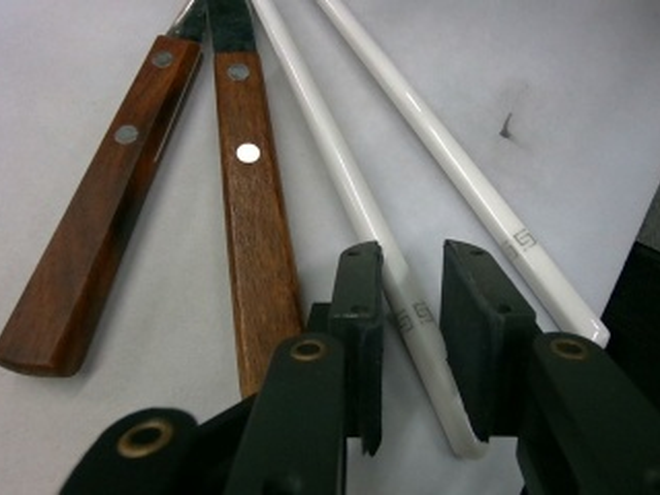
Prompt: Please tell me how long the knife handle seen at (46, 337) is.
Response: about 97 mm

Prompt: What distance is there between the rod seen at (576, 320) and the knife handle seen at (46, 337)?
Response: about 121 mm

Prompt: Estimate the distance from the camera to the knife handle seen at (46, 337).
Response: about 98 mm

